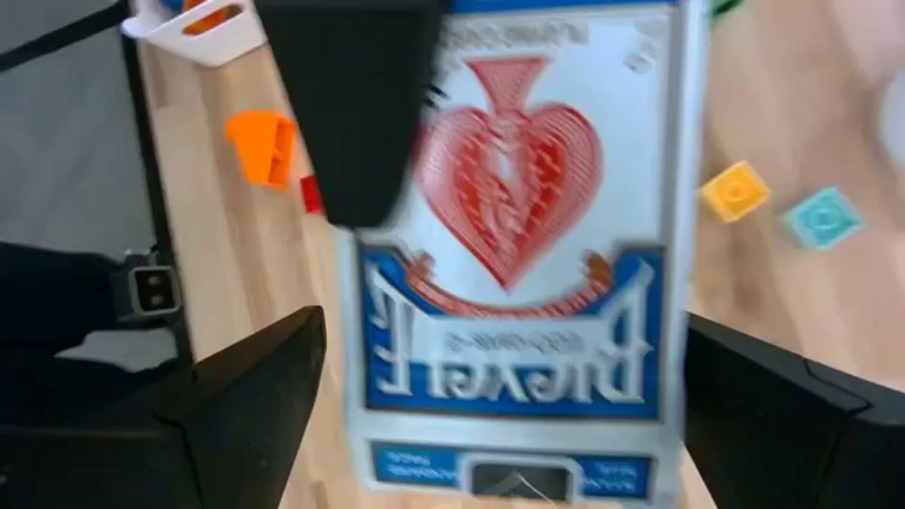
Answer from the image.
Which way, right or left, must a person slide the small yellow block at 737,191 in this image to put it in line with the gripper?
left
State which side of the image the teal block at 825,219 should be moved toward to align with the gripper.
left
Is 10 centimeters of forward travel enough to carry the fingertips beyond the point where they line up with the teal block at 825,219? (Y/N)
N
